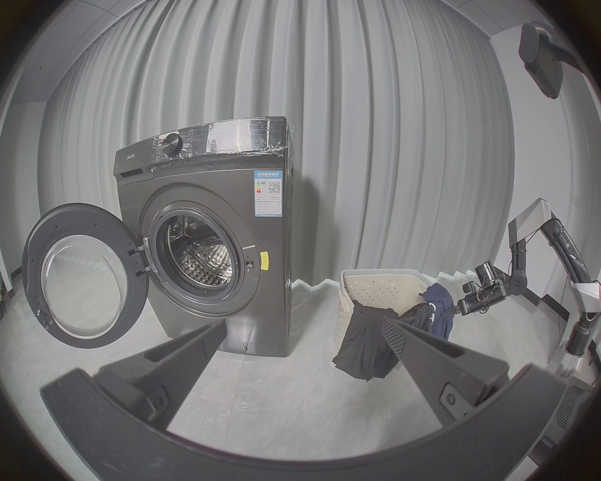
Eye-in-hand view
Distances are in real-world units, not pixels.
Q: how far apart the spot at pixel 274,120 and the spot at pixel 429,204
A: approx 112.9 cm
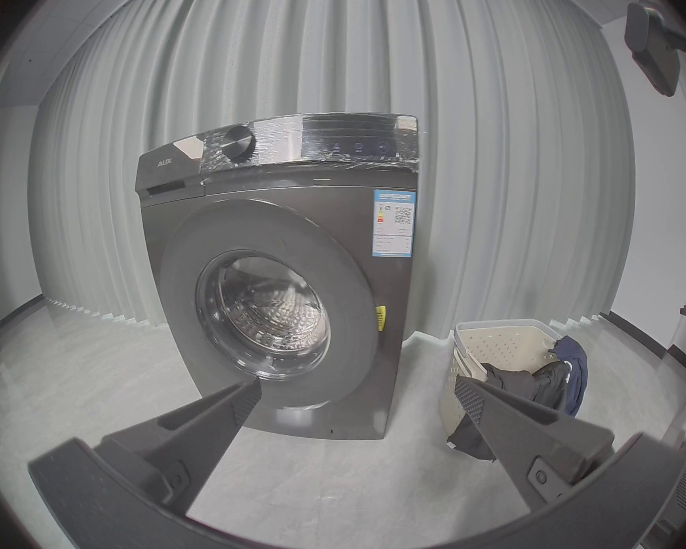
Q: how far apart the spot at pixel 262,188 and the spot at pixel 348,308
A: approx 24.6 cm
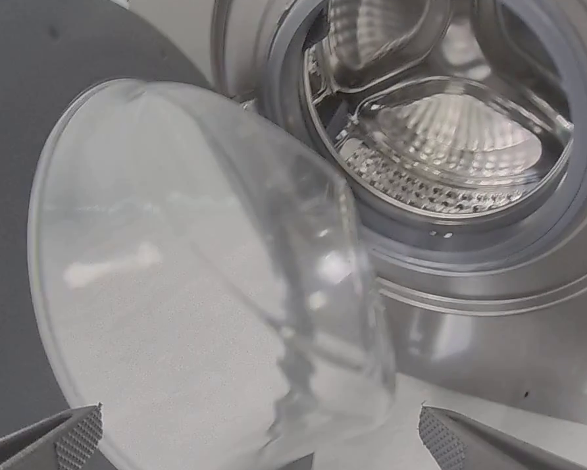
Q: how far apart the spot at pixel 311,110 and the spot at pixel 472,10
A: approx 28.1 cm
